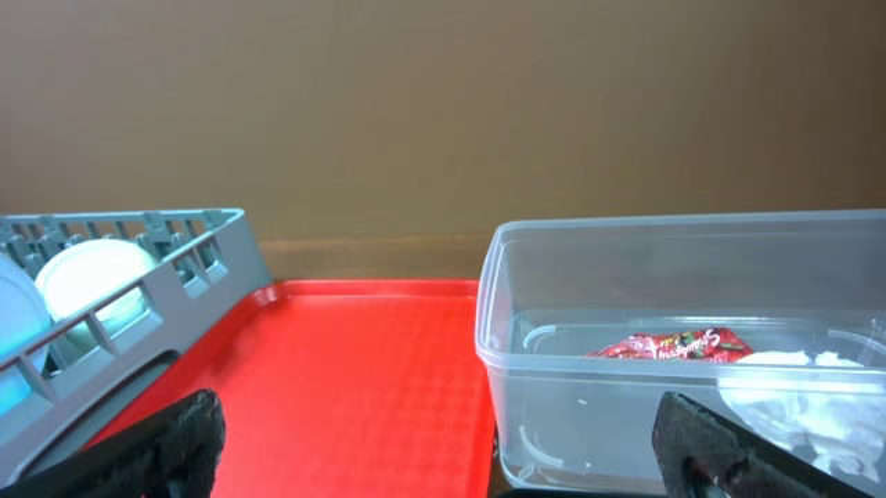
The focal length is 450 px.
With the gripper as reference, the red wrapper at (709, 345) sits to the right.
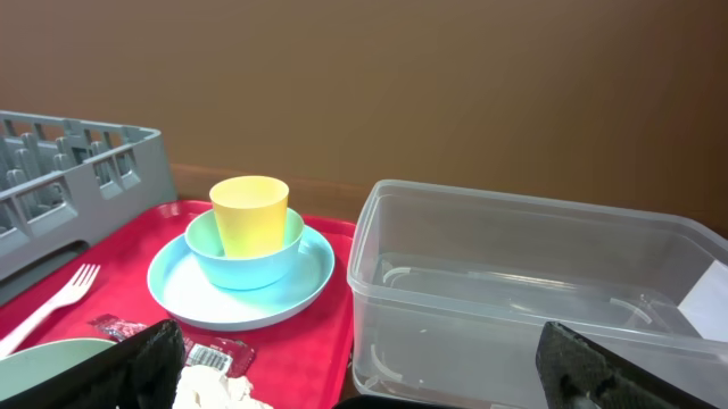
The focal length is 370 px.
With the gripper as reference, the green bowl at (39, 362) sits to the left.
